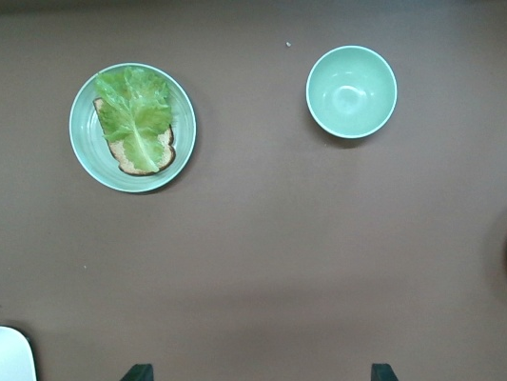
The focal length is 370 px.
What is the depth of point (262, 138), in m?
0.60
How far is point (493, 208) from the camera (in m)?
0.60
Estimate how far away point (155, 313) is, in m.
0.62
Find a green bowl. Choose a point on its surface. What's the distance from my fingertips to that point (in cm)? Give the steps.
Where the fingertips would meet: pixel (263, 372), depth: about 16.4 cm
Green bowl: pixel (352, 88), depth: about 58.1 cm
Ahead = object depth - fingertip depth = 58.1 - 16.4 = 41.7 cm
Right of the fingertips: about 11.5 cm
Down from the fingertips: about -29.1 cm
Total distance = sqrt(ahead^2 + right^2 + down^2) = sqrt(41.7^2 + 11.5^2 + (-29.1)^2) = 52.1 cm
